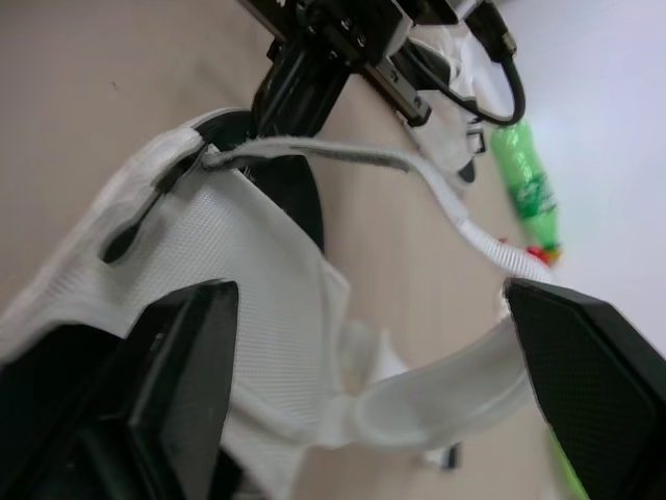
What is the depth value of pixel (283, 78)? Around 185 mm
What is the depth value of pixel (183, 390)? Around 61 mm
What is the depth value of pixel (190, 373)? Around 64 mm
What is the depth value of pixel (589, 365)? Around 69 mm
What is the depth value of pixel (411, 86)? Around 219 mm
